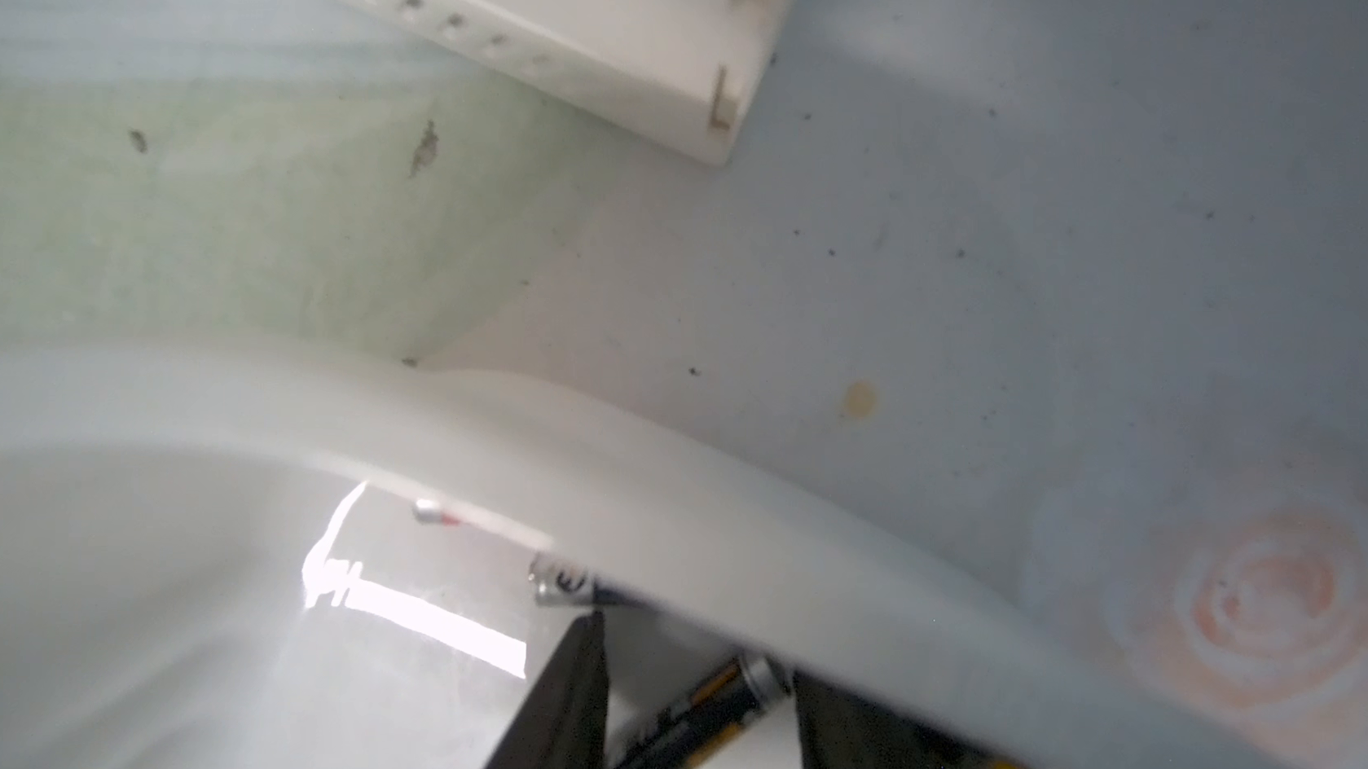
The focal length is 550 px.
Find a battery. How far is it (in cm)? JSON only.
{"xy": [667, 747], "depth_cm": 9.6}
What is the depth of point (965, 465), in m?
0.097
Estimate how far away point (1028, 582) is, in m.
0.099
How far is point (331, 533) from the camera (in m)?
0.096
